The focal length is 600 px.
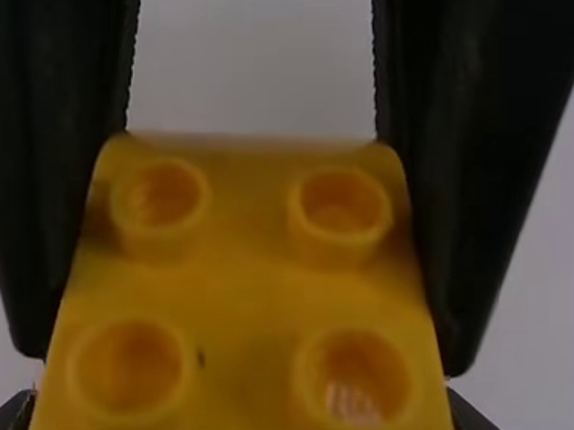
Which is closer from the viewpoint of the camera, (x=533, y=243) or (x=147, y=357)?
(x=147, y=357)

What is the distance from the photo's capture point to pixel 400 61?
77mm

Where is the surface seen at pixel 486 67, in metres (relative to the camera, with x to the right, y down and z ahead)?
(0.016, -0.012, 0.049)

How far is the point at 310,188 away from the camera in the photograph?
2.58 inches

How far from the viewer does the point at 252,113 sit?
150 mm

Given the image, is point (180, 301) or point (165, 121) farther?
point (165, 121)

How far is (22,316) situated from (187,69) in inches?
4.41

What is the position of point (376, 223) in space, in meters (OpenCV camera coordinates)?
(0.009, 0.001, 0.065)

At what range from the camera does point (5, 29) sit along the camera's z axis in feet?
0.142

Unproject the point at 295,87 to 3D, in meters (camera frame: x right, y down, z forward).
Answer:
(0.002, -0.033, 0.157)

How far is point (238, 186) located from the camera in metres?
0.067

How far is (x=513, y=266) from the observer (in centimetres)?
13.1

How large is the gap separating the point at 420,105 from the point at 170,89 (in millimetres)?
94

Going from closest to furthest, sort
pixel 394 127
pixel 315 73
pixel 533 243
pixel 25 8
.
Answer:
pixel 25 8
pixel 394 127
pixel 533 243
pixel 315 73

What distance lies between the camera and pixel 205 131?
0.475 ft

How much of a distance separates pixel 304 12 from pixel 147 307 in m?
0.140

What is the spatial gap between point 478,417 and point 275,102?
9.9 centimetres

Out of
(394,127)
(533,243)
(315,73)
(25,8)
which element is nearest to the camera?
(25,8)

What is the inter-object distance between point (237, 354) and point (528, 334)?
83mm

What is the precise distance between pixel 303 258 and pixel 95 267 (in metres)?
0.021

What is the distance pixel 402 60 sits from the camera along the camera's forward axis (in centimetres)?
7.6

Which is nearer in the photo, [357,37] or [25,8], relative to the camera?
[25,8]

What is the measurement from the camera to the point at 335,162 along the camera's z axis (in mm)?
69
